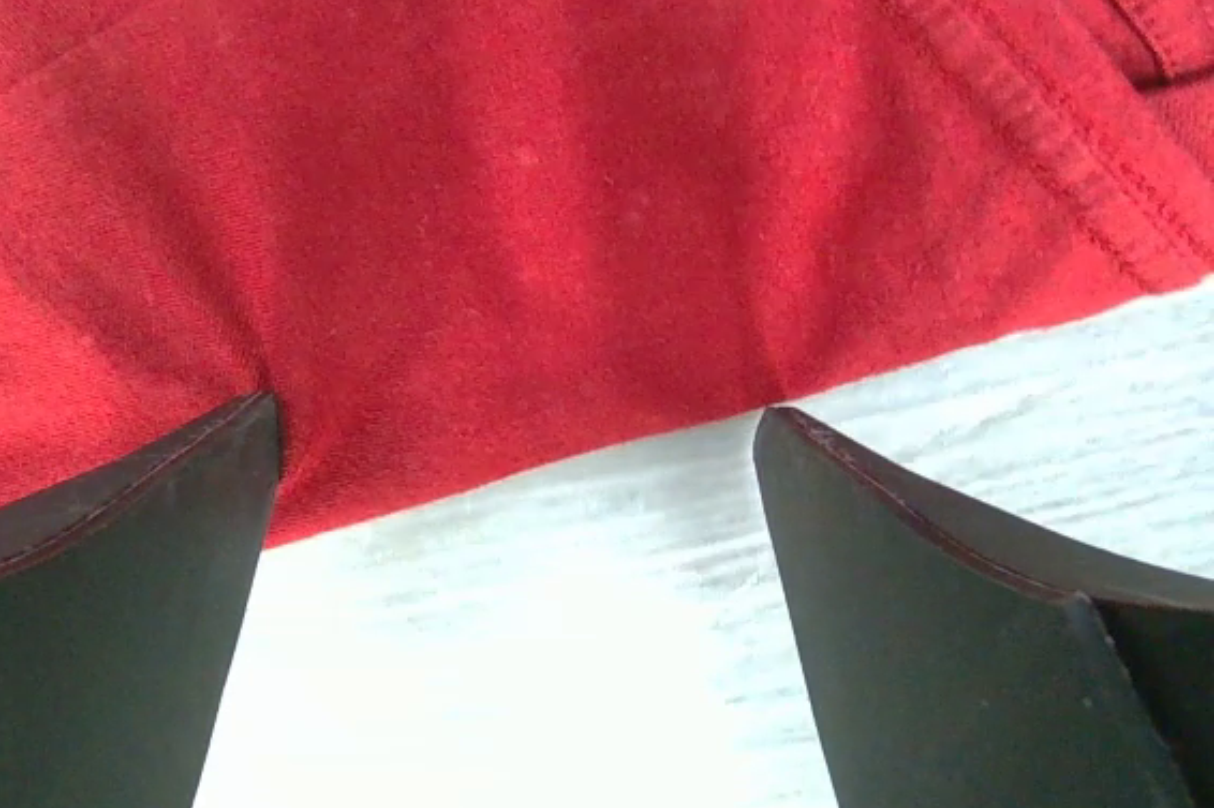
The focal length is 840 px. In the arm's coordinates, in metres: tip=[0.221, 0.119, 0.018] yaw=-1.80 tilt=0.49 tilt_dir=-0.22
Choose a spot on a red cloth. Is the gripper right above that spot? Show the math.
Red cloth: pixel (515, 138)
Going straight down, the gripper lands at: (515, 424)
Gap right in the picture ~ 0.001 m
Gap up in the picture ~ 0.050 m
Picture right, in the arm's axes = (cos(yaw), sin(yaw)) = (cos(-1.80), sin(-1.80)) = (-0.227, -0.974)
Picture up, in the arm's axes = (-sin(yaw), cos(yaw)) = (0.974, -0.227)
Move = gap right * picture right + gap up * picture up = 0.001 * (-0.227, -0.974) + 0.050 * (0.974, -0.227) = (0.048, -0.012) m
Target = tip + move = (0.221, 0.119) + (0.048, -0.012) = (0.269, 0.107) m
Length of the move = sqrt(0.048**2 + (-0.012)**2) = 0.049 m
Lined up (within 0.02 m)? 0.049 >= 0.02, so no
